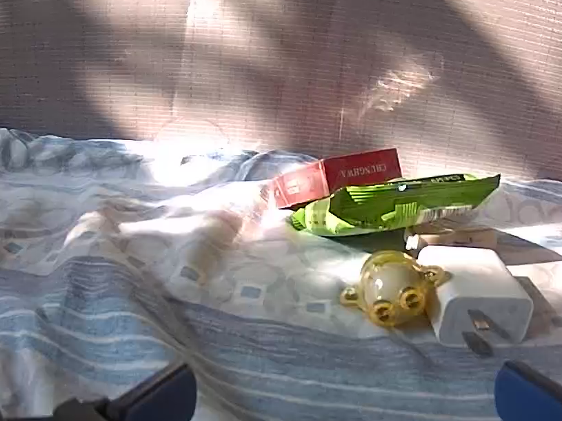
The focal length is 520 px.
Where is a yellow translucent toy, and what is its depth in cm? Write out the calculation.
Location: (395, 289)
Endpoints: (363, 266), (425, 308)
Apparent size = √((425 - 363)² + (308 - 266)²) = 75 px
True size ≈ 3.6 cm
Distance = focal length · true size / apparent size = 520 · 3.6 / 75 = 25.0 cm
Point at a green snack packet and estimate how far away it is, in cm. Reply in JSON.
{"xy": [403, 202], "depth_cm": 26.1}
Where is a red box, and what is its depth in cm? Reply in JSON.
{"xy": [314, 180], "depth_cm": 31.9}
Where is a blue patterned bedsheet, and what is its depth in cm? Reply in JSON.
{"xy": [20, 270], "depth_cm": 25.3}
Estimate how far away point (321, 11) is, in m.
0.381
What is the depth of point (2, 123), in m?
0.397
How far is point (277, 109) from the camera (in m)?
0.419
